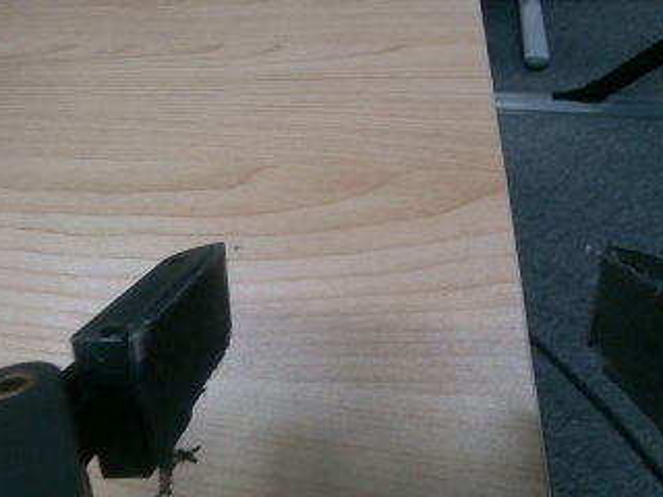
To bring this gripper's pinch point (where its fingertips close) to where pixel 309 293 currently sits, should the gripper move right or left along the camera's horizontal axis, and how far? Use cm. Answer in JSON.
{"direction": "left", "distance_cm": 2.4}

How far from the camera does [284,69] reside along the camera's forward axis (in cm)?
22.9

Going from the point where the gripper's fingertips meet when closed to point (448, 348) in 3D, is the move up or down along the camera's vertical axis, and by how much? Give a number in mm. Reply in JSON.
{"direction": "down", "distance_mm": 22}

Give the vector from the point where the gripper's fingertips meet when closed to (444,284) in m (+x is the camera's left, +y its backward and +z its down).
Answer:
(-0.018, -0.027, 0.005)

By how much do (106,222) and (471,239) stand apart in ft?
0.428

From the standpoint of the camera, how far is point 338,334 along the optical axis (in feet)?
0.433

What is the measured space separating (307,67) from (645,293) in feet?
0.642

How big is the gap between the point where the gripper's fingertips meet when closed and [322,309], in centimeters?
3.5

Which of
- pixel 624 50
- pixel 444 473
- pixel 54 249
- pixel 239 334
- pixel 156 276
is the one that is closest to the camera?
pixel 156 276

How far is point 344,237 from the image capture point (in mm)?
155

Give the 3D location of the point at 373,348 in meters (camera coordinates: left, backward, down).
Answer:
(-0.012, -0.128, 0.029)

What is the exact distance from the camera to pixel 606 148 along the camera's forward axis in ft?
3.713

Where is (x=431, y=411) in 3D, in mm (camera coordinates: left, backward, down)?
(-26, -115, 42)

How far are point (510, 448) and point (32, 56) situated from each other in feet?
0.976

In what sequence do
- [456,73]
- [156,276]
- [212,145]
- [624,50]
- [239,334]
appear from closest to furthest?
[156,276] < [239,334] < [212,145] < [456,73] < [624,50]

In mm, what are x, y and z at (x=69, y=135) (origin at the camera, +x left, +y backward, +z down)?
(115, -206, -50)

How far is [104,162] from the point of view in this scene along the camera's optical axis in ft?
0.630

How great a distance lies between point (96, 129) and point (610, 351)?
214 mm

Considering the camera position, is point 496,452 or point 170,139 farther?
point 170,139

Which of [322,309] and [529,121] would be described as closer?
[322,309]

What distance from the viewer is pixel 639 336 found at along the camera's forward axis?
7.4cm

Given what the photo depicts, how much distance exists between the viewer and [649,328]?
7.1cm

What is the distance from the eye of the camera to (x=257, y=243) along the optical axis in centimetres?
15.7

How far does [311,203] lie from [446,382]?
0.263 feet

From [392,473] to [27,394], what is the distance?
79mm

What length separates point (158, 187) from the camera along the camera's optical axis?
0.179 metres
